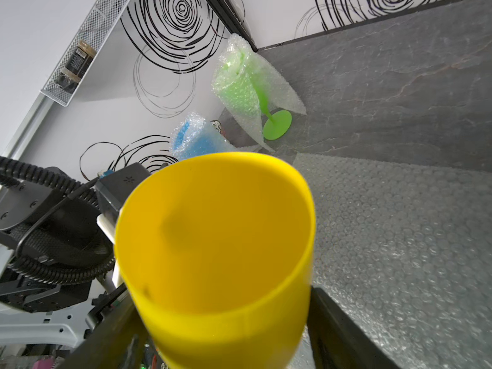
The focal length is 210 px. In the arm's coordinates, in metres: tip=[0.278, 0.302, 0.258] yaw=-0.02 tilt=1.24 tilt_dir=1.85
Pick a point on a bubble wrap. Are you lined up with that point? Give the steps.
Bubble wrap: pixel (425, 247)
Going straight down, the gripper lands at: (370, 335)
Offset right in the picture ≈ 0.085 m
Offset up in the picture ≈ 0.075 m
Picture right, in the arm's axes = (cos(yaw), sin(yaw)) = (cos(-0.02), sin(-0.02)) = (1.000, -0.020)
Picture up, in the arm's axes = (-sin(yaw), cos(yaw)) = (0.020, 1.000)
Move = offset right × picture right + offset up × picture up = 0.085 × (1.000, -0.020) + 0.075 × (0.020, 1.000) = (0.087, 0.073) m
Goal = tip + move = (0.278, 0.302) + (0.087, 0.073) = (0.365, 0.375) m
Distance to move = √(0.087² + 0.073²) = 0.114 m
Lined up (within 0.02 m)? 0.114 ≥ 0.02, so no
